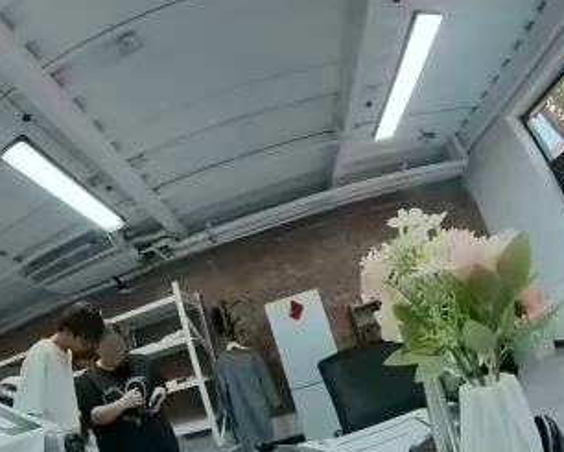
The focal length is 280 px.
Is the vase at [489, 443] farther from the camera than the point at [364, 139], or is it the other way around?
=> The point at [364, 139] sits farther back.
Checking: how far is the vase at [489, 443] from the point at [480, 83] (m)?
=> Close to 3.547 metres.
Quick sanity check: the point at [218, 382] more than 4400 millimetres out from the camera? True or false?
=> False.
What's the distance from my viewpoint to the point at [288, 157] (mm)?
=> The depth is 2966 millimetres.
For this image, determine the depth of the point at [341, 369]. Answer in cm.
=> I'd estimate 110.5 centimetres.
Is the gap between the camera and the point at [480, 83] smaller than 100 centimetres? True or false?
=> False.
